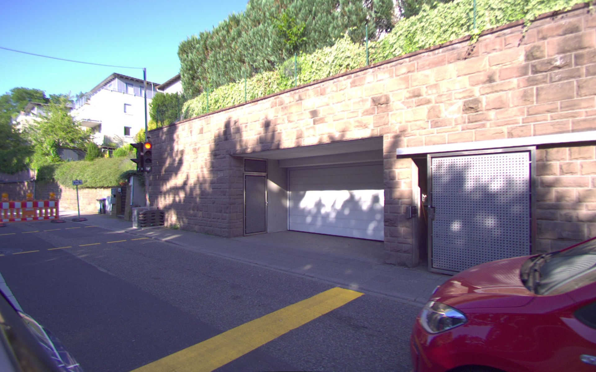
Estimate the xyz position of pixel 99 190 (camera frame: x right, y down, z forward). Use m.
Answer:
(-12.34, 0.34, 19.71)

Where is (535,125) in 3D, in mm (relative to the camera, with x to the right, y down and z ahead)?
(3513, -837, 4498)

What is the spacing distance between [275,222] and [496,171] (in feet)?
23.6

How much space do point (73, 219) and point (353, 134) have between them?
52.5ft

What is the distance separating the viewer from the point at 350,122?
21.4ft

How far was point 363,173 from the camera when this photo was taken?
9024 millimetres

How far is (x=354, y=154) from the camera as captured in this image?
8.72m

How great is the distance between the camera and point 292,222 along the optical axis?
1099cm

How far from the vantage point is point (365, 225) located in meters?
8.98

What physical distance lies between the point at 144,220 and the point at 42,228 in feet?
15.5

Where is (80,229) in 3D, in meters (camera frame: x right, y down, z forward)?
(-8.17, 1.65, 11.88)

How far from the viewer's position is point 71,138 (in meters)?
29.8

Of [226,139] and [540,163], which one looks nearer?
[540,163]

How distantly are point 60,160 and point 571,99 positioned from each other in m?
36.7

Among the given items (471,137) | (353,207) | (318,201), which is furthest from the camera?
(318,201)

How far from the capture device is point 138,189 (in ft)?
48.2

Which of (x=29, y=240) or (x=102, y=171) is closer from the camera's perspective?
(x=29, y=240)

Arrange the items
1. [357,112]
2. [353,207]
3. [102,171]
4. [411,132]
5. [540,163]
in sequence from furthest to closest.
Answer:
1. [102,171]
2. [353,207]
3. [357,112]
4. [411,132]
5. [540,163]

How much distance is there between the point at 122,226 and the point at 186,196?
379cm

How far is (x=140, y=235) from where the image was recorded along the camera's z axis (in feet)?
33.2

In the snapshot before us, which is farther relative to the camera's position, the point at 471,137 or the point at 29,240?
the point at 29,240

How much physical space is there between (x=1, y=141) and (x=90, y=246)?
5159cm

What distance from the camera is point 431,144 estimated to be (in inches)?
209
